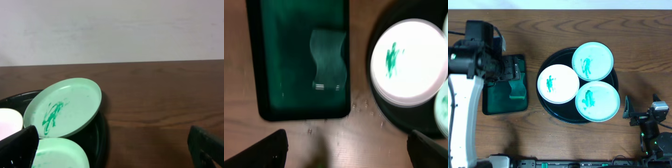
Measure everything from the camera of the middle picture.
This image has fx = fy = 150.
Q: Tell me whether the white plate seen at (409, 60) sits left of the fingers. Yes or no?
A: no
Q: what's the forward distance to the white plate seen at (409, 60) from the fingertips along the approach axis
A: 27.0 cm
